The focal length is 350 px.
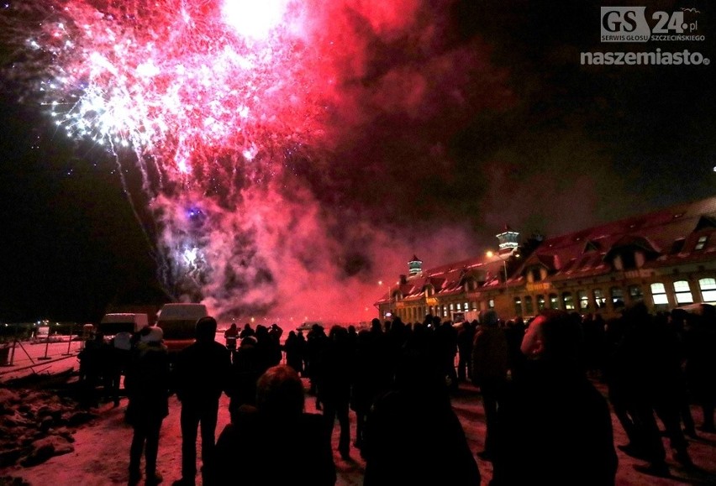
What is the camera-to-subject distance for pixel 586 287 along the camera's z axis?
105 feet

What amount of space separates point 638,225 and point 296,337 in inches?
1343

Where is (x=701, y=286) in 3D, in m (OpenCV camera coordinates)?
(23.77, 3.03, 24.25)

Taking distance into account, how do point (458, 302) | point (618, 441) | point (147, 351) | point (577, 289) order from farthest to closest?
point (458, 302), point (577, 289), point (618, 441), point (147, 351)

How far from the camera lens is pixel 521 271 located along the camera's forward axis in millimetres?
39594

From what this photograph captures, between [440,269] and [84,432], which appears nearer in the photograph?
[84,432]

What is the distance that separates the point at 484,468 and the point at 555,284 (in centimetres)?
3371

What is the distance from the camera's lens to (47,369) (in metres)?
16.4

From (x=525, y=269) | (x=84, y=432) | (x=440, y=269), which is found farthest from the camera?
(x=440, y=269)

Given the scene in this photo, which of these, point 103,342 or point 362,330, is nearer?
point 362,330

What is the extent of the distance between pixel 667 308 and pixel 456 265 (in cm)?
3155

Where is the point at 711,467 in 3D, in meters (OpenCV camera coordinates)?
(5.59, 3.55, 5.54)

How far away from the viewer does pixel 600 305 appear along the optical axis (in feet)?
99.7

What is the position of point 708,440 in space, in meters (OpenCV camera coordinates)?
(6.69, 3.77, 6.68)

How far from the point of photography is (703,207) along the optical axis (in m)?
27.4

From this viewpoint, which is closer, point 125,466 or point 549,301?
point 125,466

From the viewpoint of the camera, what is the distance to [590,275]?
103ft

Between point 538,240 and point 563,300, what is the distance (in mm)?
13992

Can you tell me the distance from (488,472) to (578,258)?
115 feet

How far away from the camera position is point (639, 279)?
90.8ft

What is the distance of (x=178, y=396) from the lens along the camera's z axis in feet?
16.7

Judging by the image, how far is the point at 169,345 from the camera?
47.6 feet

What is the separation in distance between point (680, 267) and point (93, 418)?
3465cm
